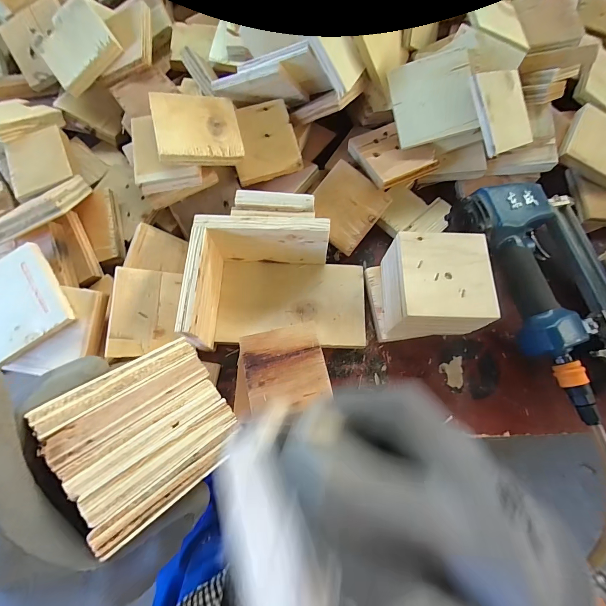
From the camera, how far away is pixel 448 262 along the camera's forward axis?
0.319 meters

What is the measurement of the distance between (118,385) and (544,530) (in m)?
0.465

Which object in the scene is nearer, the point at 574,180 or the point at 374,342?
the point at 374,342

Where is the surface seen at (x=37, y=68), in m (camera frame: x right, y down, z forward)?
(-0.366, -0.323, 0.442)

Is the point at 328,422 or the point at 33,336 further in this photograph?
the point at 33,336

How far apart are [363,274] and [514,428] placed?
24.3 cm

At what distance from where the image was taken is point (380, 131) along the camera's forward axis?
1.395 feet

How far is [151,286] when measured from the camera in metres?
0.342

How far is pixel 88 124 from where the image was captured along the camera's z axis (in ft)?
1.452

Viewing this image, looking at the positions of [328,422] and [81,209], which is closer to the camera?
[328,422]

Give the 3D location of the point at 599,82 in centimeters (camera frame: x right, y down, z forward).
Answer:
(41.6, -30.9, 44.9)

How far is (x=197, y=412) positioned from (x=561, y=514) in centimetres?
41.3

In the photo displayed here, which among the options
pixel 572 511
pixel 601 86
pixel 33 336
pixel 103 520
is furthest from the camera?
pixel 601 86

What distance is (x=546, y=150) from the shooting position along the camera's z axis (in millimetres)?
412

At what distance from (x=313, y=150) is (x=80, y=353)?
38.9cm

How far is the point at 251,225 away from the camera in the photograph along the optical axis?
0.333 meters

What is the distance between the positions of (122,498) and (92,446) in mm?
30

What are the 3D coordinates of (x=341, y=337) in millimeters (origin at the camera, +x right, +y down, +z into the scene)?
(45, 40, 373)

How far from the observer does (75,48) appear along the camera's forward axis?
40.8cm

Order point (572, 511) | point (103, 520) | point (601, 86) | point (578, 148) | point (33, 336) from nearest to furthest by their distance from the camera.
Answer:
point (103, 520), point (33, 336), point (572, 511), point (578, 148), point (601, 86)

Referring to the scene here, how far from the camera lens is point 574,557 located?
33.3cm

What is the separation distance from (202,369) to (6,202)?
0.382 meters

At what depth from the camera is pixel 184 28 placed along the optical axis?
475mm
